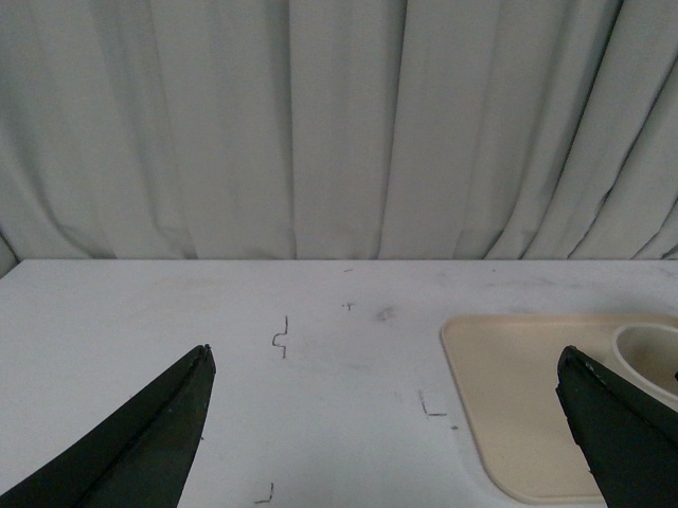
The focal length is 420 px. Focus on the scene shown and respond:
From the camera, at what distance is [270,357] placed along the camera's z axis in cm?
45.6

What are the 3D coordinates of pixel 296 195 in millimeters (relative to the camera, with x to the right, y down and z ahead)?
(-55, -84, 548)

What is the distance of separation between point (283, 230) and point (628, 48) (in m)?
0.451

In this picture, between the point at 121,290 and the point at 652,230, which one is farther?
the point at 652,230

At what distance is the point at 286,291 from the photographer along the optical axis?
0.559 metres

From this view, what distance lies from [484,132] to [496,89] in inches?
1.98

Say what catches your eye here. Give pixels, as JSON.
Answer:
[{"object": "plate", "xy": [519, 391]}]

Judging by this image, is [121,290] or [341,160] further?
[121,290]

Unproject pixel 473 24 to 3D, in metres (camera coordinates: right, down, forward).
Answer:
(0.139, -0.243, 0.433)

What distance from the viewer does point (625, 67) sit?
45.7 cm

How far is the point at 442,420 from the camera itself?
15.17 inches

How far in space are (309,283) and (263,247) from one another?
0.295 feet

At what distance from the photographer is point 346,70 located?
1.496 ft

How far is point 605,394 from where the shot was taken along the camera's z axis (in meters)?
0.083

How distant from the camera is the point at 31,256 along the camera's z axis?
0.615 meters

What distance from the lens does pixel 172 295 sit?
549mm

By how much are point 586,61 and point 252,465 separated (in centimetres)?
52.9

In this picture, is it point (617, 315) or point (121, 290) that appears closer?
point (617, 315)
